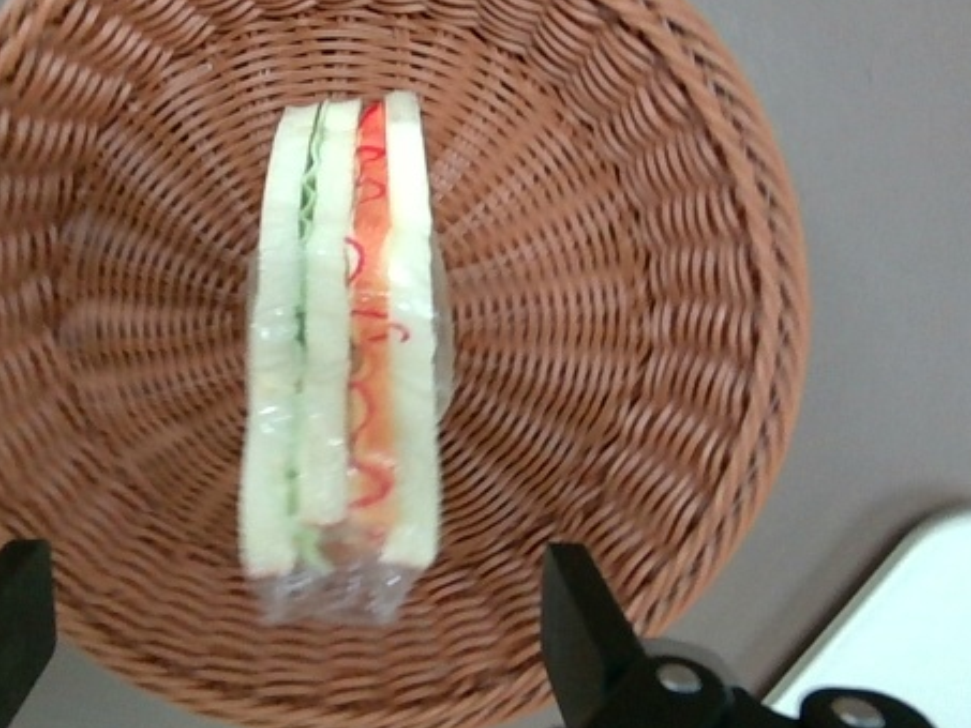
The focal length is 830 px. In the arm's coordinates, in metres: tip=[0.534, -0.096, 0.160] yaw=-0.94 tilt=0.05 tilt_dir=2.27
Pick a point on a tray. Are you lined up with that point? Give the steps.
Tray: at (961, 624)
Going straight down, the gripper lands at: (324, 474)
Offset right in the picture ≈ 0.241 m
Offset up in the picture ≈ -0.113 m
Picture right, in the arm's axes = (cos(yaw), sin(yaw)) = (cos(-0.94), sin(-0.94)) = (0.590, -0.808)
Picture up, in the arm's axes = (-sin(yaw), cos(yaw)) = (0.808, 0.590)
Move = offset right × picture right + offset up × picture up = 0.241 × (0.590, -0.808) + (-0.113) × (0.808, 0.590) = (0.051, -0.261) m
Goal = tip + move = (0.534, -0.096) + (0.051, -0.261) = (0.585, -0.357) m
Length of the move = √(0.051² + (-0.261)²) = 0.266 m
Lined up (within 0.02 m)? 0.266 ≥ 0.02, so no
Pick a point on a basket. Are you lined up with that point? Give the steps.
Basket: at (84, 193)
Going straight down, the gripper lands at: (324, 474)
Offset right in the picture ≈ -0.097 m
Offset up in the picture ≈ 0.064 m
Picture right, in the arm's axes = (cos(yaw), sin(yaw)) = (cos(-0.94), sin(-0.94)) = (0.590, -0.808)
Picture up, in the arm's axes = (-sin(yaw), cos(yaw)) = (0.808, 0.590)
Move = offset right × picture right + offset up × picture up = -0.097 × (0.590, -0.808) + 0.064 × (0.808, 0.590) = (-0.006, 0.116) m
Goal = tip + move = (0.534, -0.096) + (-0.006, 0.116) = (0.528, 0.020) m
Length of the move = √((-0.006)² + 0.116²) = 0.116 m
Lined up (within 0.02 m)? 0.116 ≥ 0.02, so no
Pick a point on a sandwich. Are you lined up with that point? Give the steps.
Sandwich: at (344, 335)
Going straight down, the gripper lands at: (324, 474)
Offset right in the picture ≈ 0.003 m
Offset up in the picture ≈ 0.030 m
Picture right, in the arm's axes = (cos(yaw), sin(yaw)) = (cos(-0.94), sin(-0.94)) = (0.590, -0.808)
Picture up, in the arm's axes = (-sin(yaw), cos(yaw)) = (0.808, 0.590)
Move = offset right × picture right + offset up × picture up = 0.003 × (0.590, -0.808) + 0.030 × (0.808, 0.590) = (0.026, 0.015) m
Goal = tip + move = (0.534, -0.096) + (0.026, 0.015) = (0.560, -0.081) m
Length of the move = √(0.026² + 0.015²) = 0.030 m
Lined up (within 0.02 m)? 0.030 ≥ 0.02, so no
